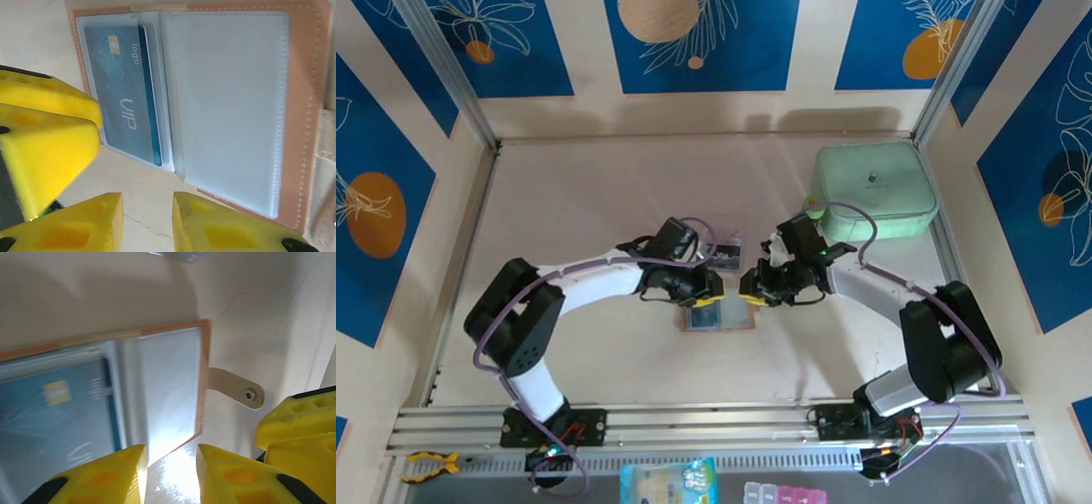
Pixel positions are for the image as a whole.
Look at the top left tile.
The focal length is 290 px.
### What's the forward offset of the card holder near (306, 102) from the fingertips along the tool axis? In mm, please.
30mm

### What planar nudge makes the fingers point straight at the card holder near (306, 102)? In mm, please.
Right by 59mm / up by 23mm

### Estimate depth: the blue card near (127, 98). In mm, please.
175mm

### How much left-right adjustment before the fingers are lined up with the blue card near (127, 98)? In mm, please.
Left by 12mm

